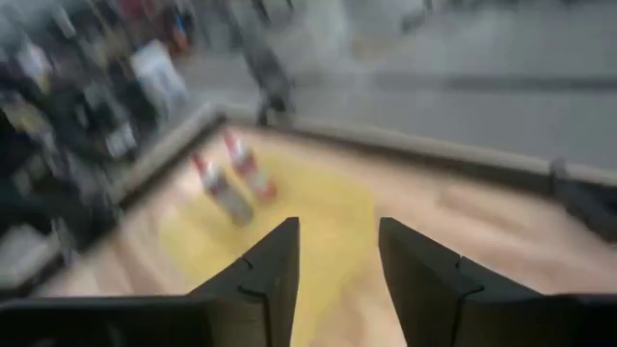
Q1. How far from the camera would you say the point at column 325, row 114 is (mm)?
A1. 2354 mm from the camera.

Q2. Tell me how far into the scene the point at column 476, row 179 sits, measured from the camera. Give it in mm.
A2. That's 350 mm.

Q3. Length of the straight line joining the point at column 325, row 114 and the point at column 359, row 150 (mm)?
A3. Just about 1930 mm.

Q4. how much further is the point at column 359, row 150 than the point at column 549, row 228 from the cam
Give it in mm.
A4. About 190 mm further away.

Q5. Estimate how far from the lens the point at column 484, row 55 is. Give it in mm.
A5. About 1985 mm from the camera.

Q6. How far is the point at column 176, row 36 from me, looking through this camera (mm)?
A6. 3508 mm from the camera.

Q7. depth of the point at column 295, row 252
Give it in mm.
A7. Roughly 87 mm from the viewpoint.

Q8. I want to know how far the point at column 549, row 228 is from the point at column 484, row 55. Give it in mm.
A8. Around 2093 mm, point to point.

